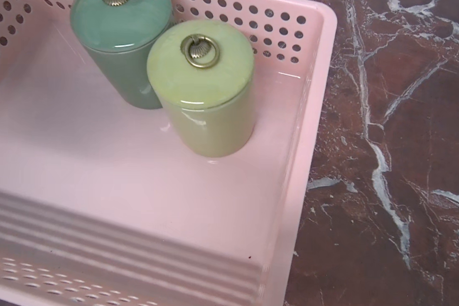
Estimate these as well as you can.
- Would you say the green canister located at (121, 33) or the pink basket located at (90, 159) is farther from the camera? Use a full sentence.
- Comparing the pink basket located at (90, 159) and the green canister located at (121, 33), the more distant object is the pink basket.
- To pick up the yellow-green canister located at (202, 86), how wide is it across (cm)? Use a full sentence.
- To fit around the yellow-green canister located at (202, 86), the fingers should spread 7.1 centimeters.
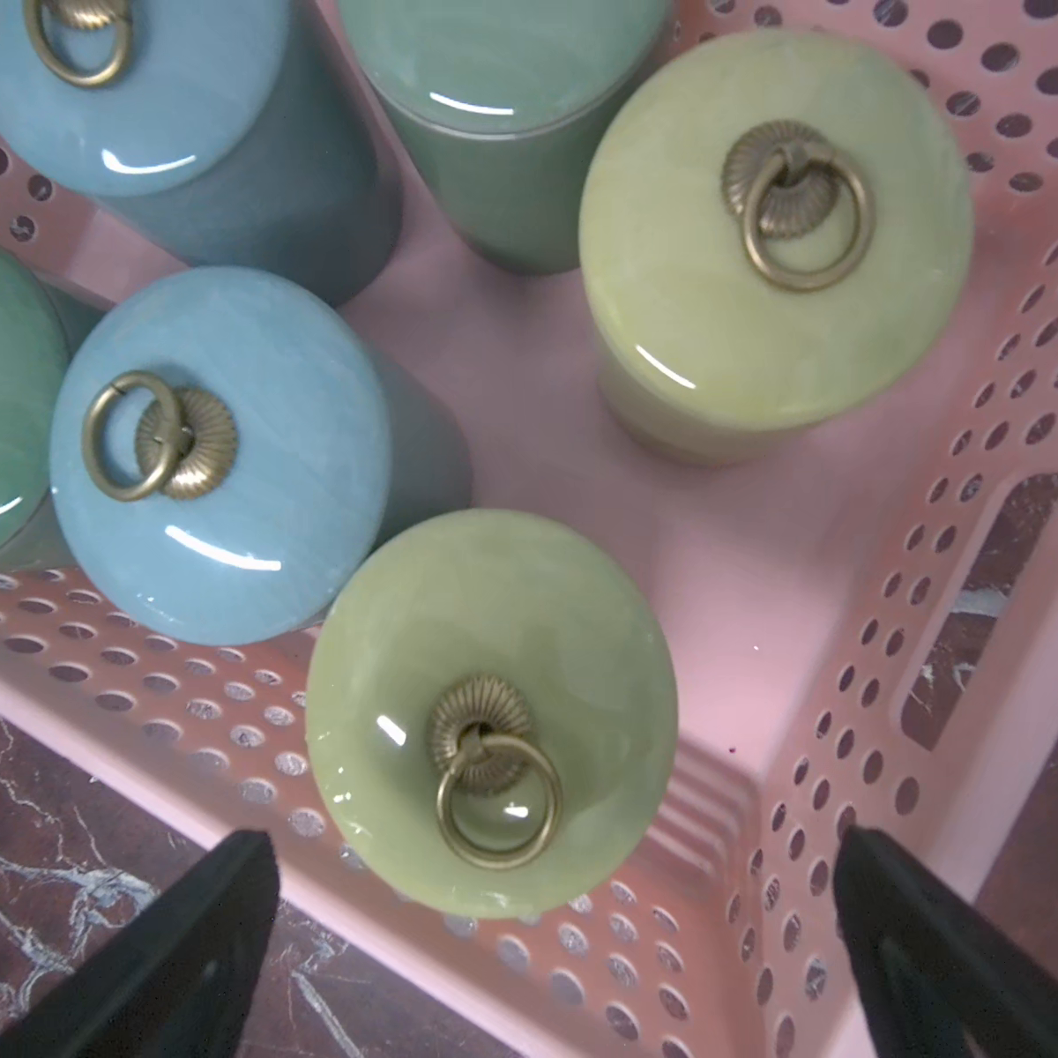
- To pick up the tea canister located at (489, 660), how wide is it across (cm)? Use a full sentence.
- To fit around the tea canister located at (489, 660), the fingers should spread 7.8 centimeters.
